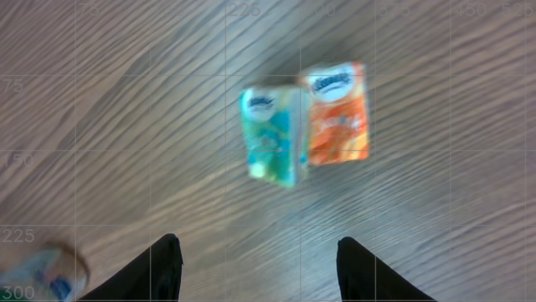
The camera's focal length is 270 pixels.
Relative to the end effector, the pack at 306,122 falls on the right.
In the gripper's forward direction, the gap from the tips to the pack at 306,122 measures 11.9 cm.
